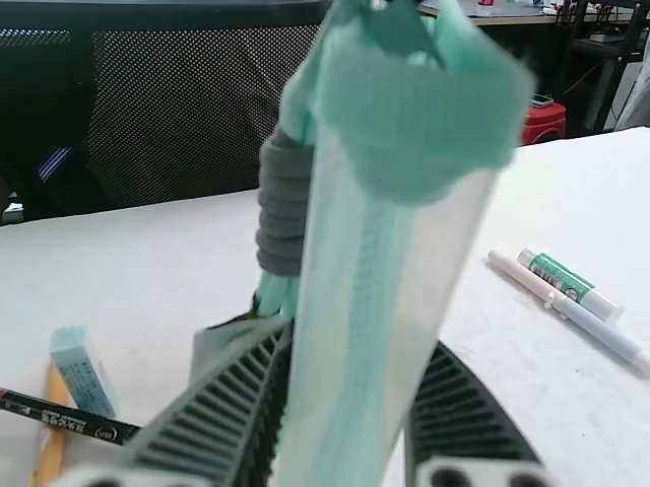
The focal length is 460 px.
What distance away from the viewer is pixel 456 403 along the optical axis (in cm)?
10.0

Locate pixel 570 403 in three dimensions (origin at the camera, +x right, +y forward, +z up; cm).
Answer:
(12.9, 24.5, -8.4)

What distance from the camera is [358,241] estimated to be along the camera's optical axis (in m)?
0.090

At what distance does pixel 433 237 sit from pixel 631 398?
226 mm

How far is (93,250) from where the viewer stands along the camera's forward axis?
15.37 inches

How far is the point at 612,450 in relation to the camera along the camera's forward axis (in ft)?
0.730

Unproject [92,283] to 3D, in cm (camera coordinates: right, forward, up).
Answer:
(-18.0, 35.5, -3.0)

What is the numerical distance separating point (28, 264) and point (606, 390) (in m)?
0.425

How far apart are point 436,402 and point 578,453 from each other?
6.74 inches

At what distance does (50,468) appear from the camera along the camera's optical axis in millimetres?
232

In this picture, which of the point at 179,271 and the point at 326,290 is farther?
the point at 179,271

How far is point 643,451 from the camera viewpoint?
0.221 metres

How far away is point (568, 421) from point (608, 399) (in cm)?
2.9

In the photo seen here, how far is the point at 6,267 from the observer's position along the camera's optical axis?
38.1cm

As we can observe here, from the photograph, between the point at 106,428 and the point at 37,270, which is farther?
the point at 37,270

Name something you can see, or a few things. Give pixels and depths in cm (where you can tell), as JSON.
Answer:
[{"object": "black mesh chair", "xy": [152, 101]}, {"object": "teal pouch", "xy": [386, 284], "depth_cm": 9.4}]

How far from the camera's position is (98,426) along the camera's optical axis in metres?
0.239

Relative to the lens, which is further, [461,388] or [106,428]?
[106,428]
